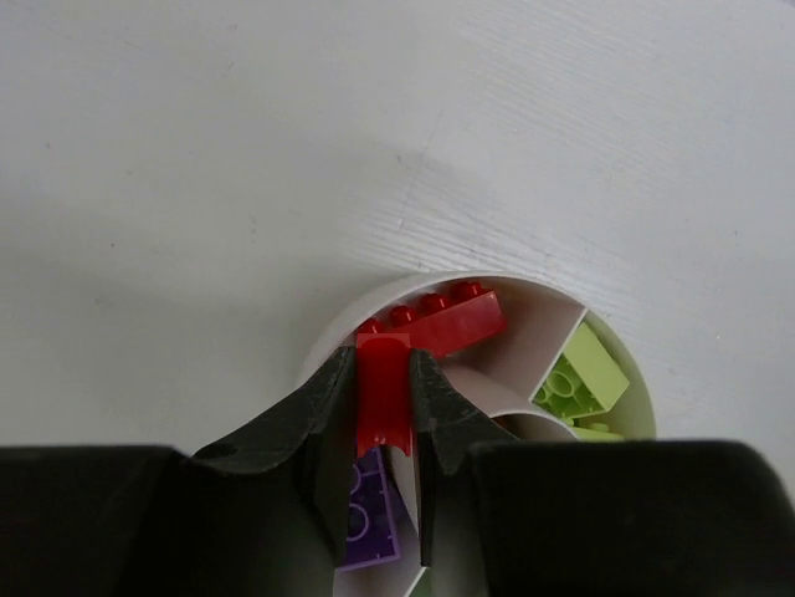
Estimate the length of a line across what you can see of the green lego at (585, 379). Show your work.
Physical size ≈ 2.7 cm
Edge pixels: (557, 361), (617, 399)
Size in pixels = √((617 - 557)² + (399 - 361)²) = 71 px
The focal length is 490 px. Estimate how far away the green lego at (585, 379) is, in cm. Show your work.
Depth = focal length × physical size / size in pixels = 490 × 2.7 / 71 = 18.6 cm
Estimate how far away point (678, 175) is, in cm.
29.0
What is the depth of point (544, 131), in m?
0.273
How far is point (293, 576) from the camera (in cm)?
6.7
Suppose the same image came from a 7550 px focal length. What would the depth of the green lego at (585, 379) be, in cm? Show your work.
Depth = focal length × physical size / size in pixels = 7550 × 2.7 / 71 = 287.1 cm
